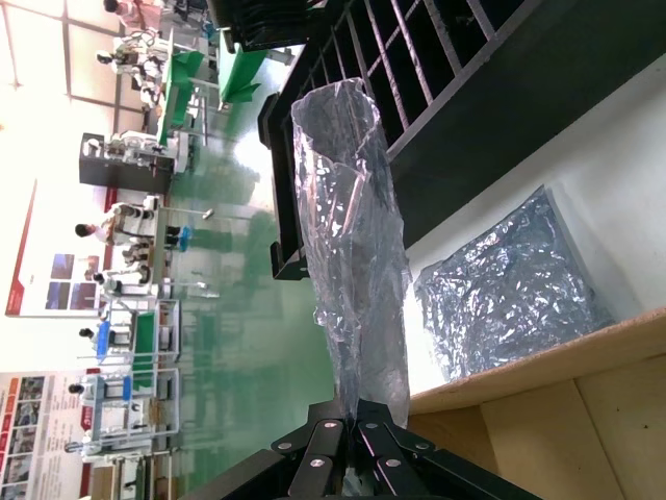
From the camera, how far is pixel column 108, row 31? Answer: 642.8 centimetres
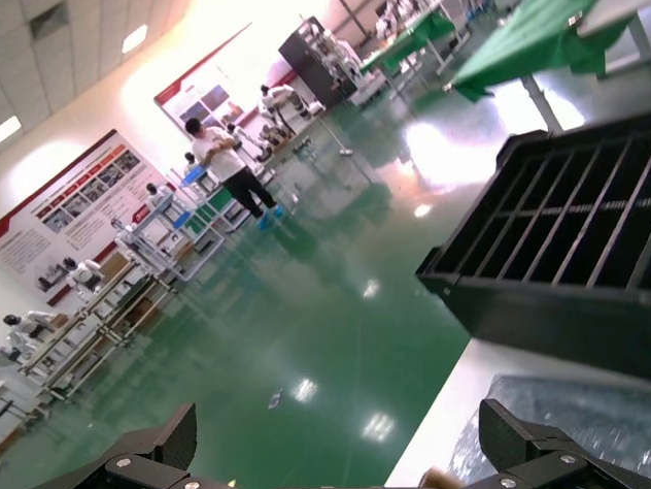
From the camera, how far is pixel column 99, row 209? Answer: 693.6 centimetres
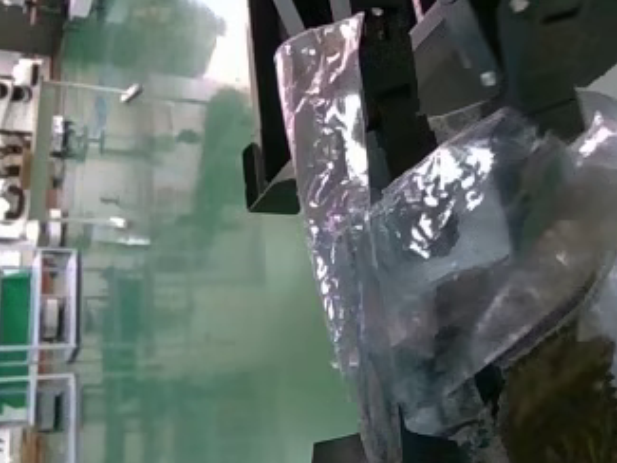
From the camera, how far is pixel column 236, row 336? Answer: 350.2 centimetres
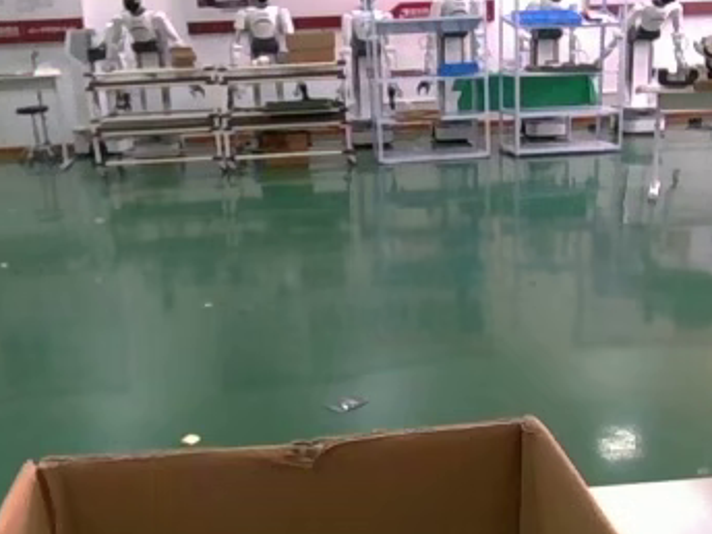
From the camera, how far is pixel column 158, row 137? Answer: 694.6 centimetres
